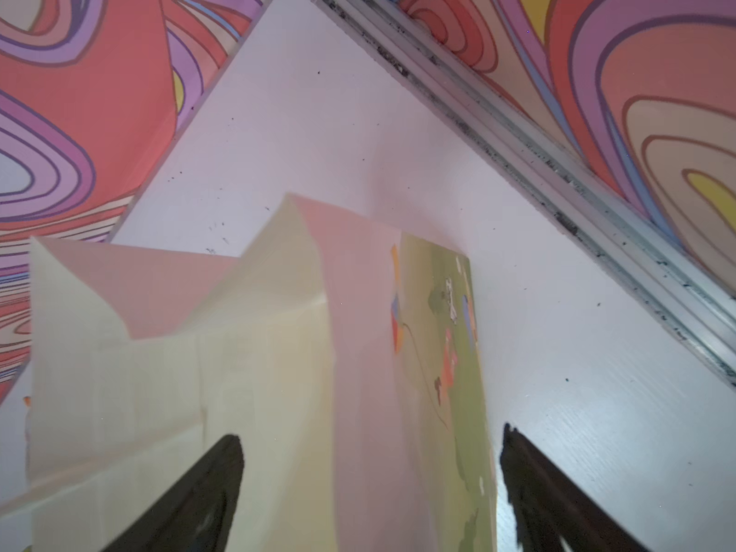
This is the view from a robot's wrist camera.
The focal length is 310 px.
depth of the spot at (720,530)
about 9.3 inches

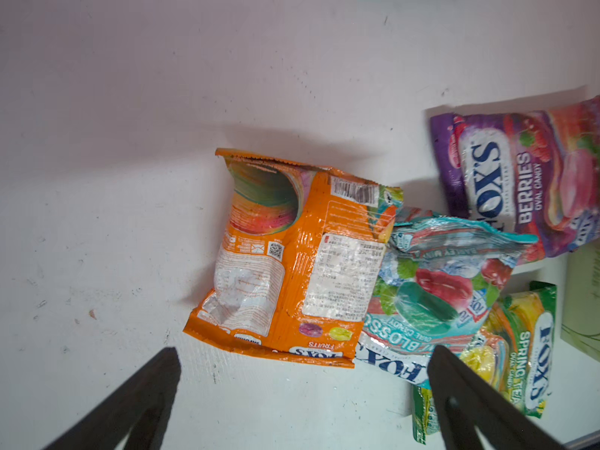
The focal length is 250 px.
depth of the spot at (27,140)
about 6.4 inches

